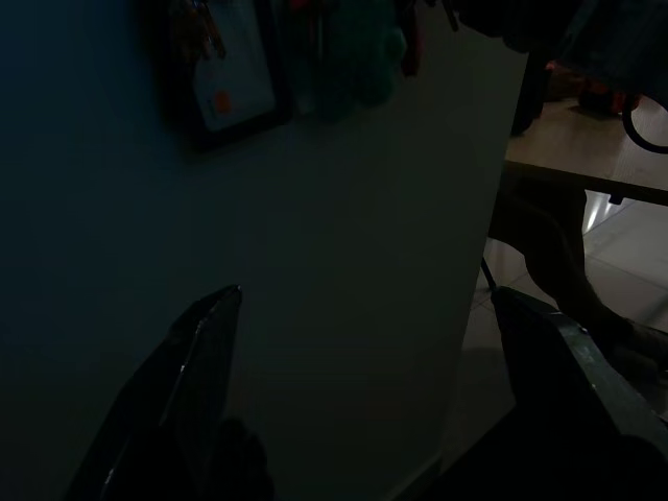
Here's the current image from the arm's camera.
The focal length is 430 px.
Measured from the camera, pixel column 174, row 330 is 86 millimeters away.
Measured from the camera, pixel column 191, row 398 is 76 millimeters away.
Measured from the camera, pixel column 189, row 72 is 220 millimeters away.
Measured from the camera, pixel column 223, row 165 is 280 millimeters away.
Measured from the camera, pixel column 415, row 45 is 321 millimeters away.
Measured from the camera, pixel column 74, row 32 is 201 millimeters away.
